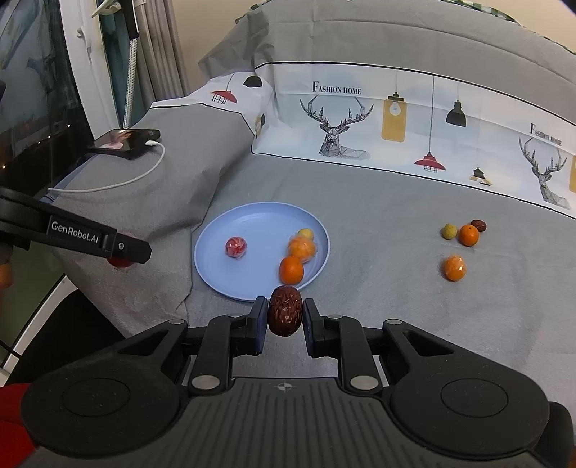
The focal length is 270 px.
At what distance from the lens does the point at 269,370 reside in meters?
0.28

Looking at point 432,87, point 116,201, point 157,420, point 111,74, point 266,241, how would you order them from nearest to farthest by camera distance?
1. point 157,420
2. point 116,201
3. point 266,241
4. point 432,87
5. point 111,74

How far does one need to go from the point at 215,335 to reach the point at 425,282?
0.35 m

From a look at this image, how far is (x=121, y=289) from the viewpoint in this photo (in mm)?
285

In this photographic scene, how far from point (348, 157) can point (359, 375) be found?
2.019ft

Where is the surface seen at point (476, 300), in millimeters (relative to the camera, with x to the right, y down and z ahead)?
(274, 85, 311)

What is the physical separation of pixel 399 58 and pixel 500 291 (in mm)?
577

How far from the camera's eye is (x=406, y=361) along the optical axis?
0.211ft

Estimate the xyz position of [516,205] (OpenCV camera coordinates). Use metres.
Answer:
(0.526, -0.083, 0.446)

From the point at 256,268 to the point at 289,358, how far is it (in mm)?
145

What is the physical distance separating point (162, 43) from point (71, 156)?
133.4 cm

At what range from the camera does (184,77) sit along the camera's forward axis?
36.96 inches

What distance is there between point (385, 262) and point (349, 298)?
0.09 m

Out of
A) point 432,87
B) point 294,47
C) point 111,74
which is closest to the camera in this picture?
point 432,87

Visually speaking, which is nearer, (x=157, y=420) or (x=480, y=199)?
(x=157, y=420)

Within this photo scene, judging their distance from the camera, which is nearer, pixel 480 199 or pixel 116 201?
pixel 116 201

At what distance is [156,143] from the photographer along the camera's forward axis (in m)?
0.37

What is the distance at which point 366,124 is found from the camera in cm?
63.1

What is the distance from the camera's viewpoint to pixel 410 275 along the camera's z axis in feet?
1.18

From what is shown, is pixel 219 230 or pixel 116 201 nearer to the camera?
pixel 116 201

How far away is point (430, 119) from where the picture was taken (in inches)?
22.28

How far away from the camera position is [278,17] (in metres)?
0.55

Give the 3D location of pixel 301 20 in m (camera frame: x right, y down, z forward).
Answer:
(0.038, -0.589, 0.540)
